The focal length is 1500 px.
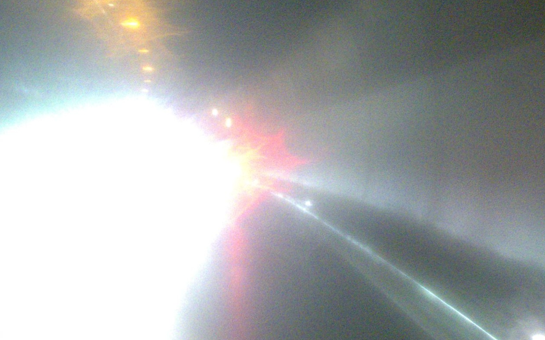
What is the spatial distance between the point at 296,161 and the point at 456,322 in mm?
16949

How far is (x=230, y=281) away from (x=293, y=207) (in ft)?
6.27

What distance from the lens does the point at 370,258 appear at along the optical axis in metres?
19.8

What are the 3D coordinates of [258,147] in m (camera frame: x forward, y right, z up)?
(29.62, -0.29, 0.44)

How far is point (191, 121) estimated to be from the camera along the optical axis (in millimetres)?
29594

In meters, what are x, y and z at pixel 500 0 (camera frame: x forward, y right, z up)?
(18.97, 2.87, 2.13)

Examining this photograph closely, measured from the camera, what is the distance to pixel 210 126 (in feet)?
96.5

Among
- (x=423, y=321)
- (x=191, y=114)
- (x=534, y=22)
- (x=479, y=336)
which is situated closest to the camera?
(x=479, y=336)

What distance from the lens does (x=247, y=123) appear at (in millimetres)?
29625

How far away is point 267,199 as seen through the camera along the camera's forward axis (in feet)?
97.0

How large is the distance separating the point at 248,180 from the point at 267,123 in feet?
3.86

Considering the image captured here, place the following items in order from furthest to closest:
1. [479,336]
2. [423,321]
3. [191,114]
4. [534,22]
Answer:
1. [191,114]
2. [534,22]
3. [423,321]
4. [479,336]

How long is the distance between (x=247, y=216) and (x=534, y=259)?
1331cm

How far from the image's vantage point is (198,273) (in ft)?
96.4

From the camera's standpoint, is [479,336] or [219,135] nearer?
[479,336]

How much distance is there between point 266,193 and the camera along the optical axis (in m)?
29.6

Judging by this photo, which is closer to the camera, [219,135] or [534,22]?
[534,22]

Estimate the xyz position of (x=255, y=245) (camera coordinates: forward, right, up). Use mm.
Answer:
(29596, -332, -1483)

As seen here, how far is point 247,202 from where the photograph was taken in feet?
96.9

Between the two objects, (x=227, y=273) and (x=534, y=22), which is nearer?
(x=534, y=22)

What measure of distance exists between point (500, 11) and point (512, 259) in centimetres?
342

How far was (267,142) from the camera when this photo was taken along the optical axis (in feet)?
97.2

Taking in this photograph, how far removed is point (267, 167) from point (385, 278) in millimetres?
12489
